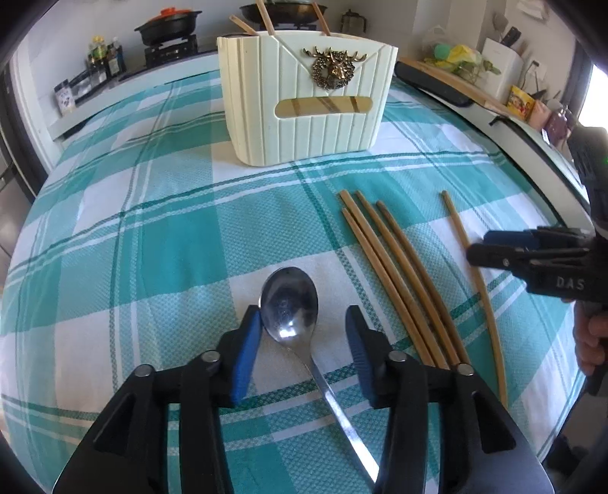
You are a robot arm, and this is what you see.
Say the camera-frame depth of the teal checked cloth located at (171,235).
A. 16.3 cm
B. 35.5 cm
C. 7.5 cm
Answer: A. 16.3 cm
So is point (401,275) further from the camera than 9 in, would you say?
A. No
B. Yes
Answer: A. No
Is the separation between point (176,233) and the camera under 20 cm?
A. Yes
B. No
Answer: A. Yes
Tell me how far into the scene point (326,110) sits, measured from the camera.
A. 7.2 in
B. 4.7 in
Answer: A. 7.2 in
